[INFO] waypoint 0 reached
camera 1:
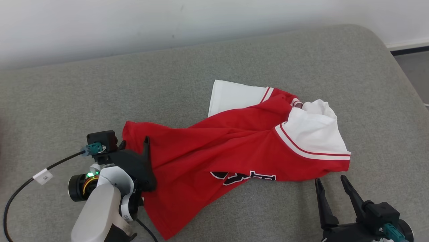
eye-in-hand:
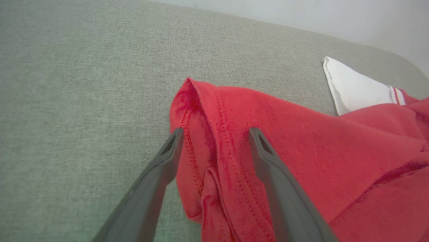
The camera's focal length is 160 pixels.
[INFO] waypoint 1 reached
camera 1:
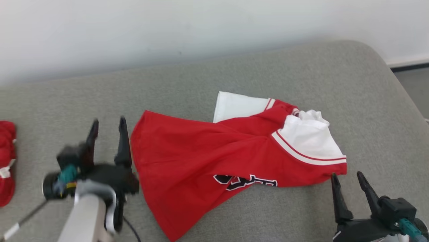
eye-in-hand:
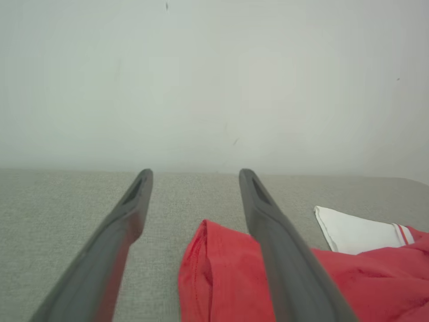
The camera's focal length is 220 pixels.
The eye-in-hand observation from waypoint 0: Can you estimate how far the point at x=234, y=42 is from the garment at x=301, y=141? 0.144 m.
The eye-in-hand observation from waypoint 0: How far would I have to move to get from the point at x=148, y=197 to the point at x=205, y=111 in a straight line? 0.060 m.
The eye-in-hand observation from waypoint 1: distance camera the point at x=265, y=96 0.507 m.
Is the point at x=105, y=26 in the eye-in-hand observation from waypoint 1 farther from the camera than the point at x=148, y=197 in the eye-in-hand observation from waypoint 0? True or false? True.
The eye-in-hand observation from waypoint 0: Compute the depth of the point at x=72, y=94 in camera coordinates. 0.114 m.
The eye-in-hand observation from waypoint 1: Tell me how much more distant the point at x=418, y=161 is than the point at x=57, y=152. 0.277 m.
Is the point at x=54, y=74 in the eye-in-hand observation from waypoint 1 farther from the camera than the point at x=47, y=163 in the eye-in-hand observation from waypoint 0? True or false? True.
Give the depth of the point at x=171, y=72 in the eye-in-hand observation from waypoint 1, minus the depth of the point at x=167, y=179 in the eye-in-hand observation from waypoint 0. 0.356 m.
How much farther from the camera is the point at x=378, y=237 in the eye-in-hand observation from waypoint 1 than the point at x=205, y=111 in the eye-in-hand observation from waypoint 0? 0.203 m.
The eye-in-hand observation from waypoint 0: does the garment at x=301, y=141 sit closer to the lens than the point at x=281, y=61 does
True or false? True.
